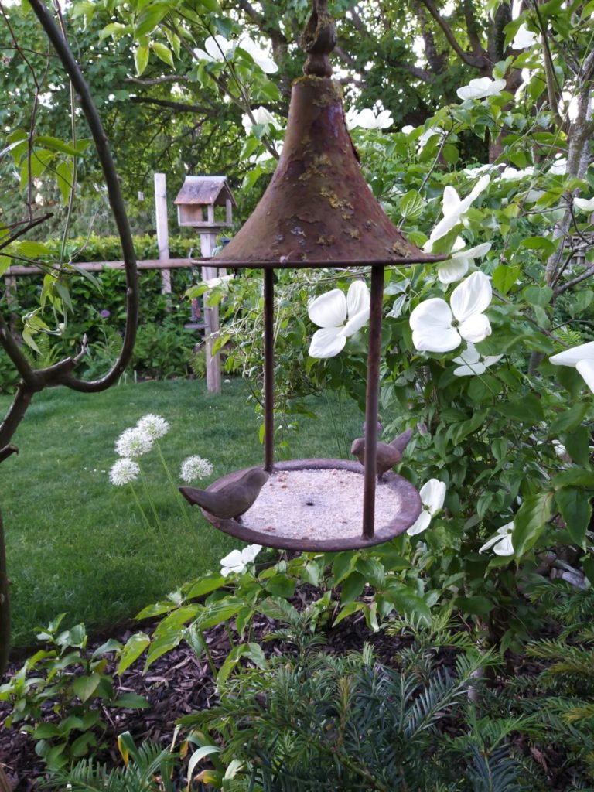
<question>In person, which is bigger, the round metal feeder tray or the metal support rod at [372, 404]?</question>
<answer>the metal support rod</answer>
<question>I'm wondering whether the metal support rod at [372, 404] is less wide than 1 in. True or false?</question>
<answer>true</answer>
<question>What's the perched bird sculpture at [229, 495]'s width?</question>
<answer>about 1.7 in</answer>
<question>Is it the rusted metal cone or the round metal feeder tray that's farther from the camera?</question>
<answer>the round metal feeder tray</answer>
